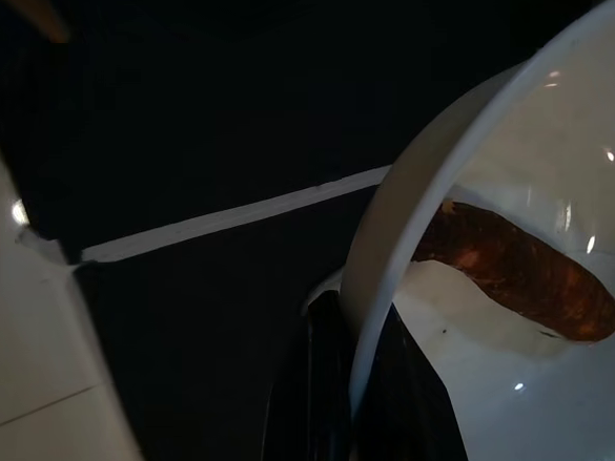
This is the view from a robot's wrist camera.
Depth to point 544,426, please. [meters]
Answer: 0.156m
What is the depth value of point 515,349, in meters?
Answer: 0.159m
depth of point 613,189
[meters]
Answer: 0.144m
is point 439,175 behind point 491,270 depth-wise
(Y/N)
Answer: N
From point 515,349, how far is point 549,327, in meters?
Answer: 0.017m
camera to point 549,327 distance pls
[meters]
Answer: 0.148m
